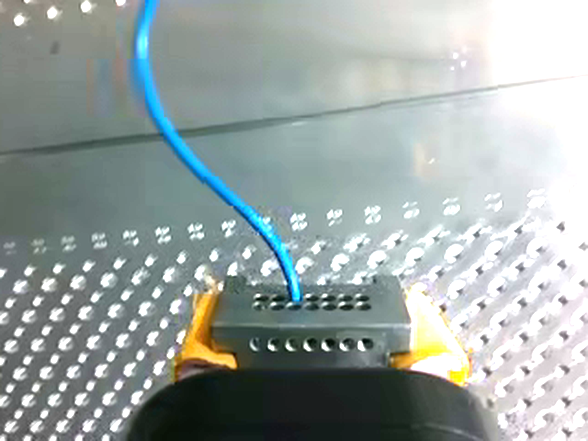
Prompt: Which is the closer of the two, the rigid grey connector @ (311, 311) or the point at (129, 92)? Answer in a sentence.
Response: The rigid grey connector @ (311, 311) is the nearer one.

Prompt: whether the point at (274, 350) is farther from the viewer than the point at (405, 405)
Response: yes

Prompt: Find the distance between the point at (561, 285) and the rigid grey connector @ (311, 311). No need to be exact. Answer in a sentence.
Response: They're about 21 cm apart.

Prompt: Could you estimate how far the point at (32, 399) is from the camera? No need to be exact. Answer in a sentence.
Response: That's 37 cm.

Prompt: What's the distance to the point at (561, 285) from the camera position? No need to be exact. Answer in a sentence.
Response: It's about 28 cm away.

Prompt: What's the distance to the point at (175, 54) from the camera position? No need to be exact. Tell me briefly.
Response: Somewhere near 29 cm.

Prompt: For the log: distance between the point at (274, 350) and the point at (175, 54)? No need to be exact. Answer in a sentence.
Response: That's roughly 22 cm.

